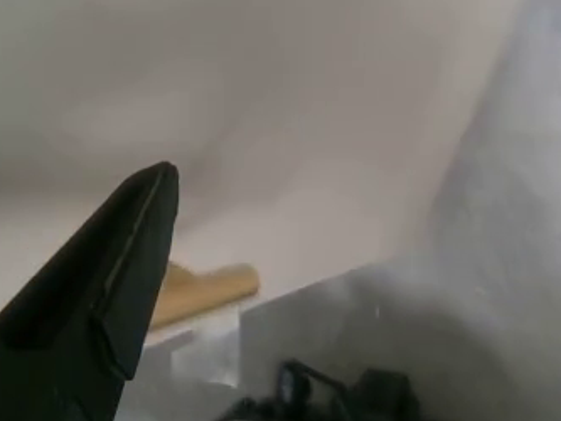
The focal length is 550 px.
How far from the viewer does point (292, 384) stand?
564 millimetres

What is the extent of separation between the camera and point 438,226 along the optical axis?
0.680m

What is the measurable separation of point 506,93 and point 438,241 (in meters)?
0.202

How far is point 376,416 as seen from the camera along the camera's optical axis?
0.526m

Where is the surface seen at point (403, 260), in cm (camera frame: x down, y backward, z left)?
(6.4, -70.1, -16.1)

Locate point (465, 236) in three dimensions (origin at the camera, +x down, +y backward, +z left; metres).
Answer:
(0.033, -0.664, -0.232)

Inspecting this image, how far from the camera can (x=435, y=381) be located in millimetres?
698

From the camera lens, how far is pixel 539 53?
62.8 cm

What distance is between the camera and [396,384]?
0.661 meters

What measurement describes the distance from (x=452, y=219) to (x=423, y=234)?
0.041 metres

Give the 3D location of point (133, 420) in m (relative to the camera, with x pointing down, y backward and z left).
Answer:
(0.335, -0.920, 0.229)

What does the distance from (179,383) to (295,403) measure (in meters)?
0.362

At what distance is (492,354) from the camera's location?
66.3cm

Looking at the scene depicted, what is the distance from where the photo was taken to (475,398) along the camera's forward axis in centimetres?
67.8

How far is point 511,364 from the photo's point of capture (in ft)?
2.146
